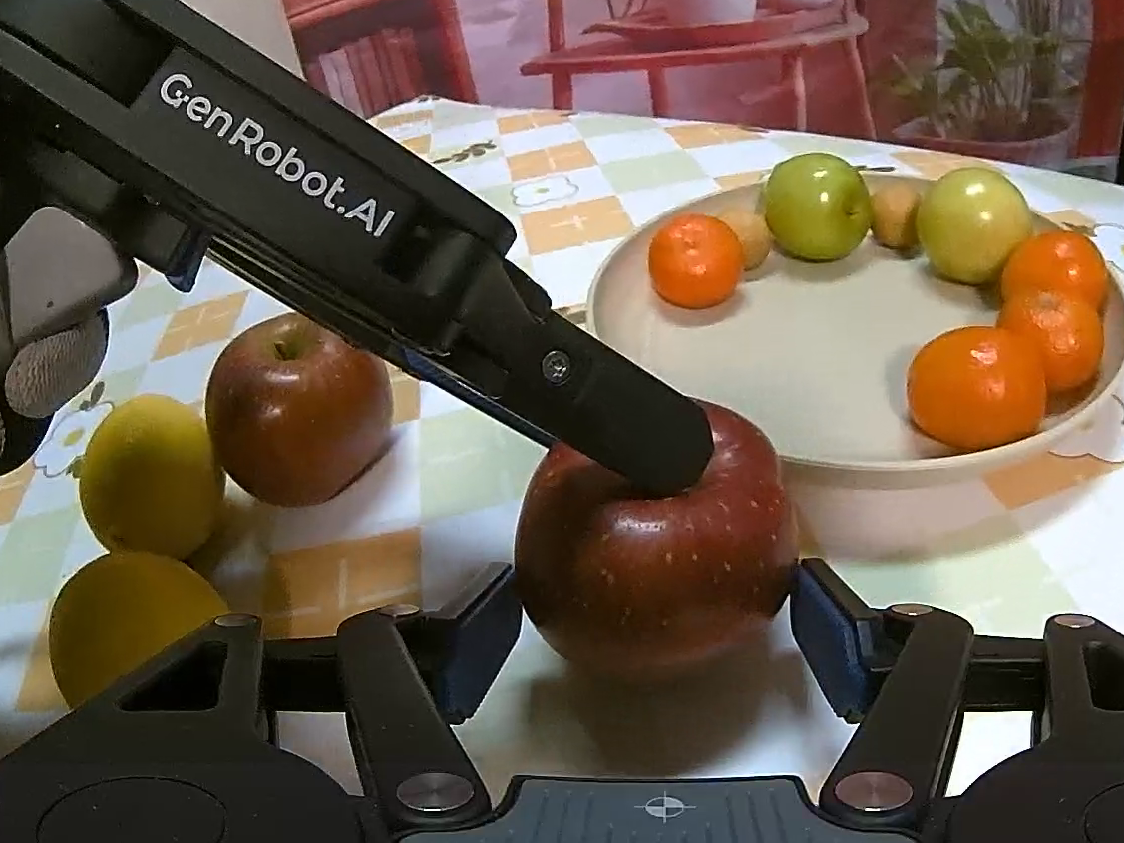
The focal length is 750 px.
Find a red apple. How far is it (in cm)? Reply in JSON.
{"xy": [637, 586], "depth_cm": 12.0}
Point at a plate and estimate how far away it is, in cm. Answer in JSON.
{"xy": [809, 352], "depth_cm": 26.1}
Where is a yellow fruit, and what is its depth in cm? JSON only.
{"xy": [150, 474], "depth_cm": 19.3}
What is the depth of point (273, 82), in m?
0.07
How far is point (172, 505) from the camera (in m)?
0.20
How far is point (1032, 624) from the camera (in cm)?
16.6
